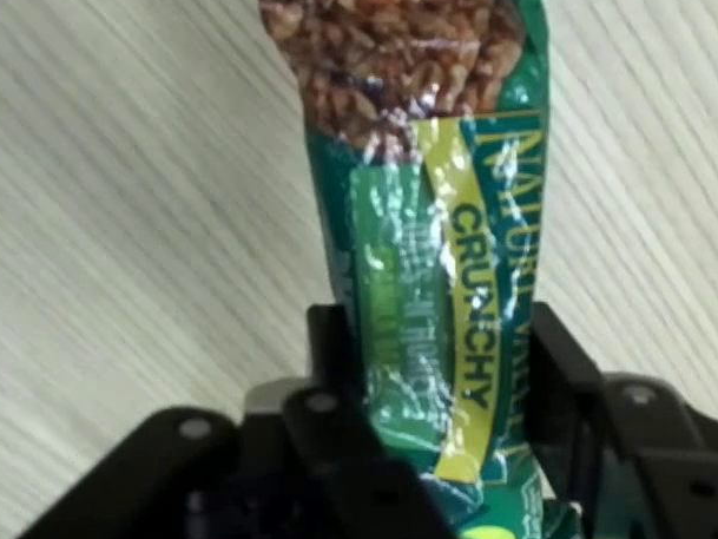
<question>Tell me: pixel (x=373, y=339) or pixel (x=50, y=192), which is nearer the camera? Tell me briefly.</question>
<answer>Pixel (x=373, y=339), it seems.</answer>
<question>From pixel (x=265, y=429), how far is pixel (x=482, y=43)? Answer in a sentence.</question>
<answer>The distance is about 7.0 cm.</answer>
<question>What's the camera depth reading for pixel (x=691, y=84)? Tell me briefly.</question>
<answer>About 24.5 cm from the camera.</answer>
